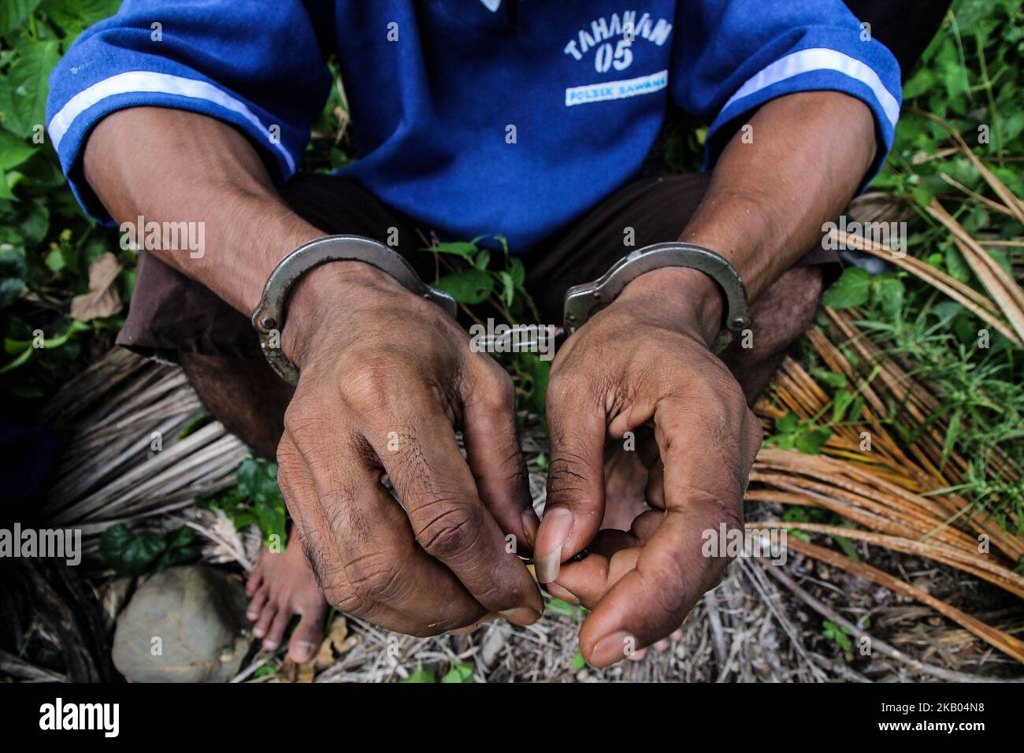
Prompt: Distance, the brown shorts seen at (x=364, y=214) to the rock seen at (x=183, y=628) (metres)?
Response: ~0.320 meters

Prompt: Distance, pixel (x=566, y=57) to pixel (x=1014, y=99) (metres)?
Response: ~0.430 meters

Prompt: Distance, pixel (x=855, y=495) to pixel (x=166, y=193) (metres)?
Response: ~0.488 meters

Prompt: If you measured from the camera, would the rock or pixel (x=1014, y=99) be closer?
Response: The rock is nearer.

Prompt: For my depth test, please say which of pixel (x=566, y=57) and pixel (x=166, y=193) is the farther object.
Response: Farther: pixel (x=566, y=57)

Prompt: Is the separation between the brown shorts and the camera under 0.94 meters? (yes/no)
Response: Yes

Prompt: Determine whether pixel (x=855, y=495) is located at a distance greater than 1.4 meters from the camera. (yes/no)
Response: No

